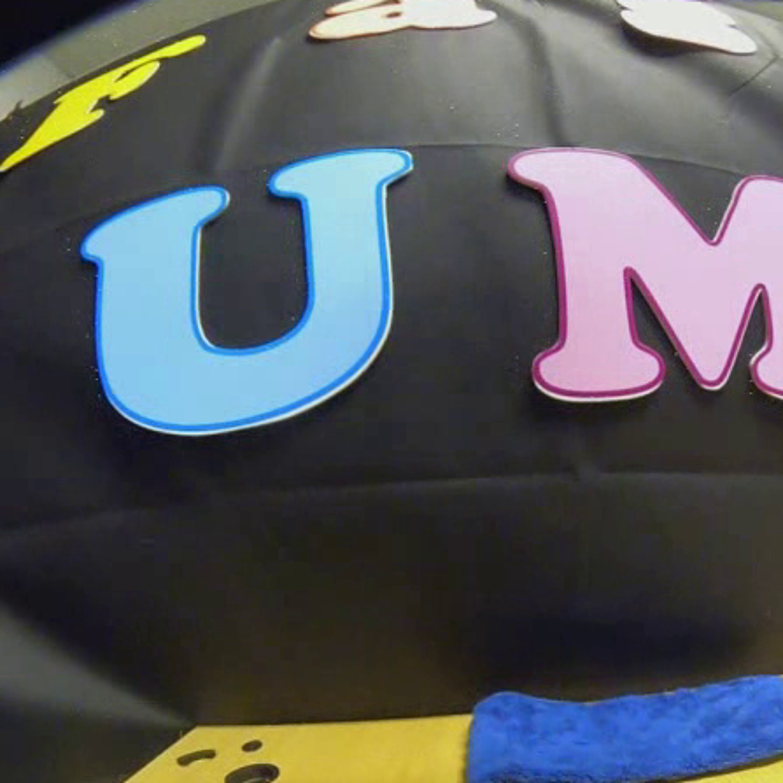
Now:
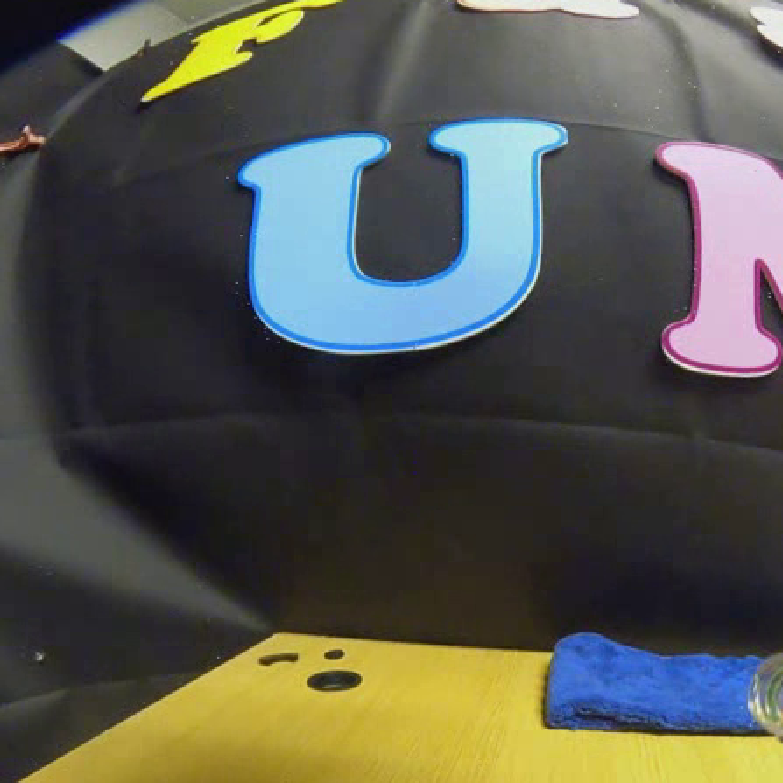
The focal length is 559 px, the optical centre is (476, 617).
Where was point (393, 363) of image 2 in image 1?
[255, 438]
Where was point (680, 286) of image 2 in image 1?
[546, 309]
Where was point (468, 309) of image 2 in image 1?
[324, 367]
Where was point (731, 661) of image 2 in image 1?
[660, 697]
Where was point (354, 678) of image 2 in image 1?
[272, 771]
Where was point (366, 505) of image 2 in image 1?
[253, 589]
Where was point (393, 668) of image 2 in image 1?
[311, 755]
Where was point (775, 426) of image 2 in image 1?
[666, 447]
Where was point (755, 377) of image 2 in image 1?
[639, 397]
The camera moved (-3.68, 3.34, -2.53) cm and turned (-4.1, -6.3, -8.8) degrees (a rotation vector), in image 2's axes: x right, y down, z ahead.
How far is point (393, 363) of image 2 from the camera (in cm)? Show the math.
Match in image 1: (255, 438)
Lens distortion: too large to triangulate
Estimated depth ≈ 47.2 cm
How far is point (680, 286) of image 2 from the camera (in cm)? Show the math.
Match in image 1: (546, 309)
Lens distortion: too large to triangulate
Estimated depth ≈ 40.9 cm
